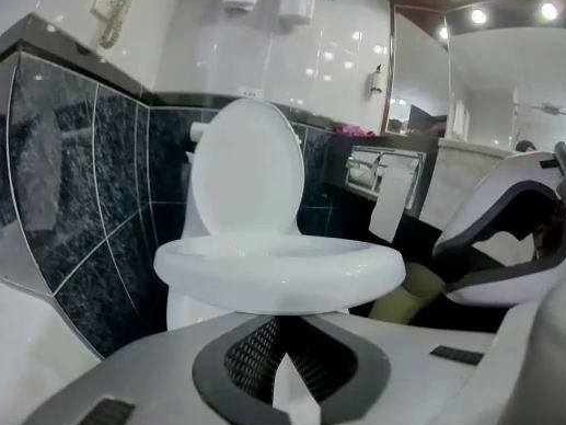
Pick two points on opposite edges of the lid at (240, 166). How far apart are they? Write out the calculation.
Actual size ~ 34.7 cm
Edge pixels: (193, 168), (303, 164)
Size in the image = sqrt((303 - 193)**2 + (168 - 164)**2) = 110 px
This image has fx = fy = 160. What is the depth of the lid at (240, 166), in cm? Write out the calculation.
Depth = focal length * actual size / size in the image = 160 * 34.7 / 110 = 50.5 cm
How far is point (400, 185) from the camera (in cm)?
42.7
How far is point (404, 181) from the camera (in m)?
0.414
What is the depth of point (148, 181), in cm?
58.5
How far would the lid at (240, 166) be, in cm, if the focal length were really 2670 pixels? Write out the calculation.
Depth = focal length * actual size / size in the image = 2670 * 34.7 / 110 = 842.3 cm
